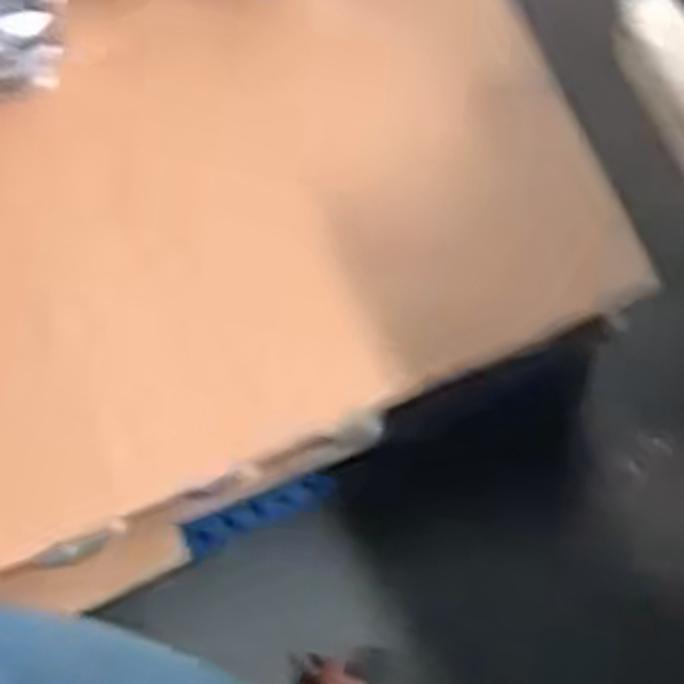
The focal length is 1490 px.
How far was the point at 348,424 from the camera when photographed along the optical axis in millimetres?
1273

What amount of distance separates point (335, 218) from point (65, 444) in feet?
0.98

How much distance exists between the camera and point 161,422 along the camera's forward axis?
127.5cm

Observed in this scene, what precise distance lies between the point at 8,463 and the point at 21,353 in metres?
0.10

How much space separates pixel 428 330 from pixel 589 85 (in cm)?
62.8

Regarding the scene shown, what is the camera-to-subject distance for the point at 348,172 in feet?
4.33

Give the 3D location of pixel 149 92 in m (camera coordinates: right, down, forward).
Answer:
(-0.173, -0.225, 1.359)

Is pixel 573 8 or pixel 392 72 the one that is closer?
pixel 392 72

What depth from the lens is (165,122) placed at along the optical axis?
135.4 centimetres

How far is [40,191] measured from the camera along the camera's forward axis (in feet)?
4.41

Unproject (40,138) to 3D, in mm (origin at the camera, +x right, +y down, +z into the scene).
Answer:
(-268, -182, 1353)

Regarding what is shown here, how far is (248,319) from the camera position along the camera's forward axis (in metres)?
1.30

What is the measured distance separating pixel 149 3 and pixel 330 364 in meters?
0.38

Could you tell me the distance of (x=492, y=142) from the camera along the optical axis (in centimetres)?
128.6

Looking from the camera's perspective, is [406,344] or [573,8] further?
[573,8]

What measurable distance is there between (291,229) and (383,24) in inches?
8.05

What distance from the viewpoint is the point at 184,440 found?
1.27 metres

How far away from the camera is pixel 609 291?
48.49 inches

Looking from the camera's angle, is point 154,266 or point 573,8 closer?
point 154,266

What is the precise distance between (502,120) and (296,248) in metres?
0.21

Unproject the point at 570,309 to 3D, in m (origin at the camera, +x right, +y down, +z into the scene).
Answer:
(0.191, -0.027, 1.238)
